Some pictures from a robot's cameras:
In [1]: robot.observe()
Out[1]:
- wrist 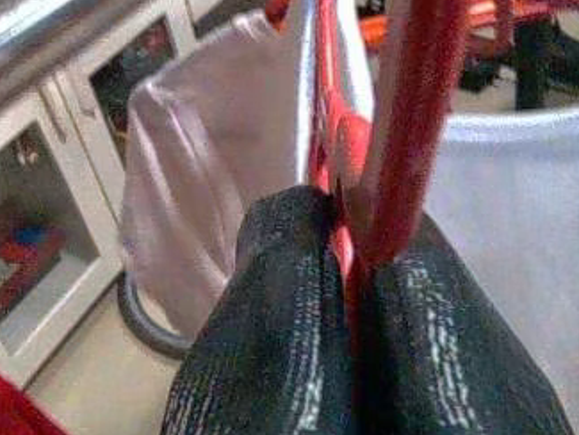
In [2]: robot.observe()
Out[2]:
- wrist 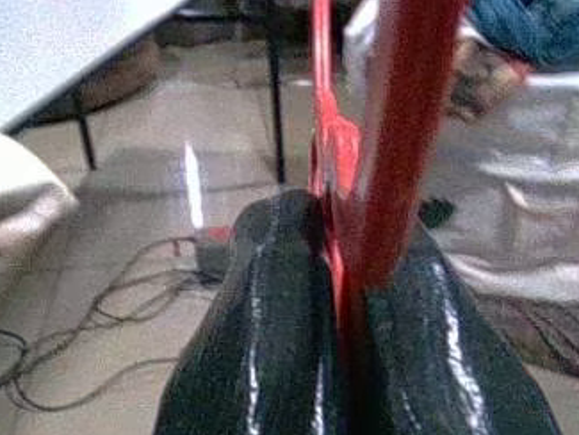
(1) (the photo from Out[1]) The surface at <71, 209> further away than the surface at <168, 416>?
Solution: Yes.
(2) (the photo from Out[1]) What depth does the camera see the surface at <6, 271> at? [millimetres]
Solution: From the lens, the surface at <6, 271> is about 1121 mm away.
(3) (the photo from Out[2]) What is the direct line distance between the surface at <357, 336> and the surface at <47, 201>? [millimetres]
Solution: The surface at <357, 336> and the surface at <47, 201> sit about 559 mm from each other.
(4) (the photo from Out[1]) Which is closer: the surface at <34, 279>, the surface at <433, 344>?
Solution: The surface at <34, 279> and the surface at <433, 344> differ in depth, and the closer of them is the surface at <433, 344>.
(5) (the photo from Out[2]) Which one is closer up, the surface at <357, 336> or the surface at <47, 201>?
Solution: From the camera's viewpoint, the closer of the surface at <357, 336> and the surface at <47, 201> is the surface at <357, 336>.
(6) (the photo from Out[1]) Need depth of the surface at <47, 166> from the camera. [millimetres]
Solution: Along the camera's viewing axis, the surface at <47, 166> is 1058 mm out.
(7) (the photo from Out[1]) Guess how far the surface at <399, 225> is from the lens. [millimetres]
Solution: The distance between the lens and the surface at <399, 225> is 67 mm.
